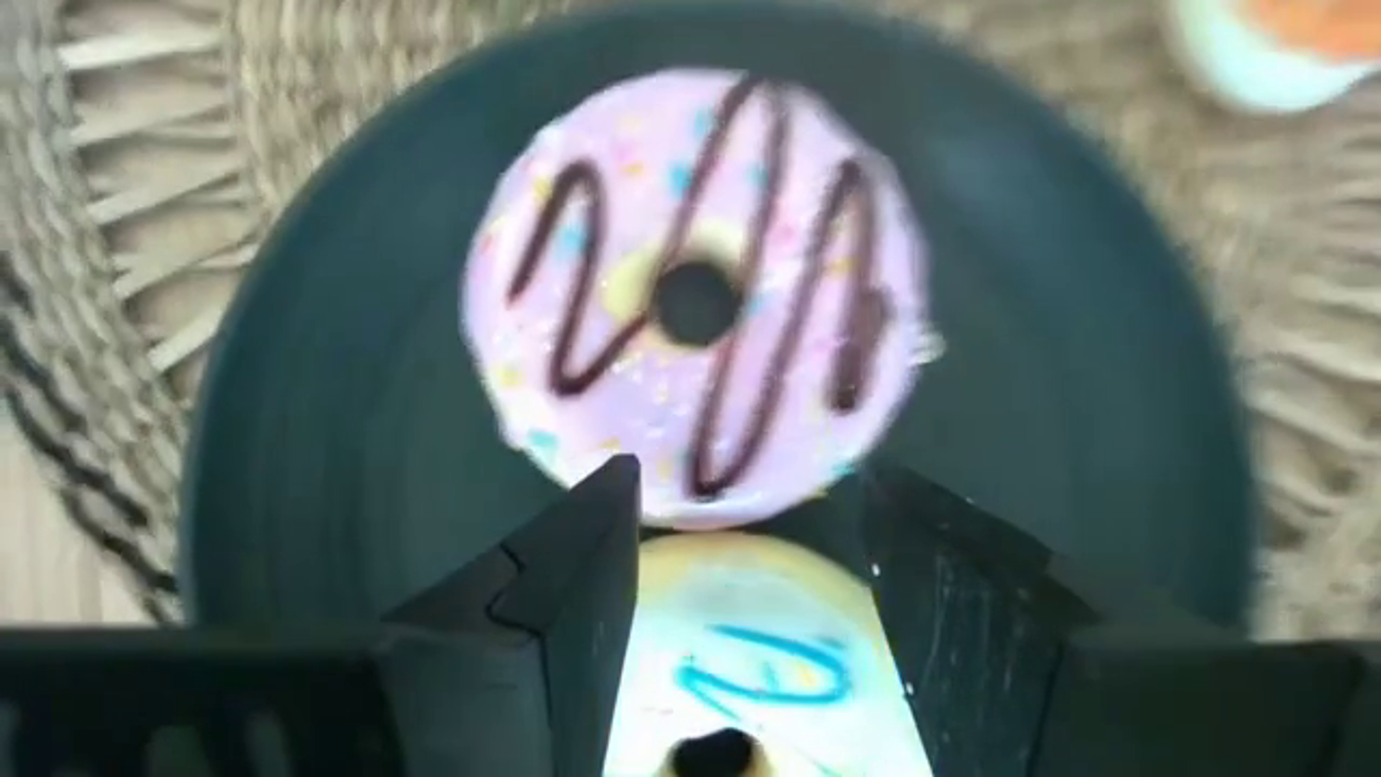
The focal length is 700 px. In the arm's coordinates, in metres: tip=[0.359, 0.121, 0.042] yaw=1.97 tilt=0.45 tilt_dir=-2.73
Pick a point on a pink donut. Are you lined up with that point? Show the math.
Pink donut: at (695, 296)
Going straight down, the gripper lands at: (755, 499)
Gap right in the image ~ -0.011 m
Gap up in the image ~ 0.035 m
Image right, in the arm's axes = (cos(yaw), sin(yaw)) = (cos(1.97), sin(1.97)) = (-0.389, 0.921)
Image up, in the arm's axes = (-sin(yaw), cos(yaw)) = (-0.921, -0.389)
Move = gap right * image right + gap up * image up = -0.011 * (-0.389, 0.921) + 0.035 * (-0.921, -0.389) = (-0.028, -0.024) m
Target = tip + move = (0.359, 0.121) + (-0.028, -0.024) = (0.331, 0.097) m
Distance to move = sqrt((-0.028)**2 + (-0.024)**2) = 0.037 m
Lined up (within 0.02 m)? 0.037 >= 0.02, so no
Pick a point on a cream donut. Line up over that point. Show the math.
Cream donut: at (739, 670)
Going straight down, the gripper lands at: (755, 499)
Gap right in the image ~ -0.004 m
Gap up in the image ~ -0.029 m
Image right, in the arm's axes = (cos(yaw), sin(yaw)) = (cos(1.97), sin(1.97)) = (-0.389, 0.921)
Image up, in the arm's axes = (-sin(yaw), cos(yaw)) = (-0.921, -0.389)
Move = gap right * image right + gap up * image up = -0.004 * (-0.389, 0.921) + (-0.029) * (-0.921, -0.389) = (0.028, 0.008) m
Target = tip + move = (0.359, 0.121) + (0.028, 0.008) = (0.387, 0.129) m
Distance to move = sqrt(0.028**2 + 0.008**2) = 0.029 m
Lined up already (within 0.02 m)? 0.029 >= 0.02, so no
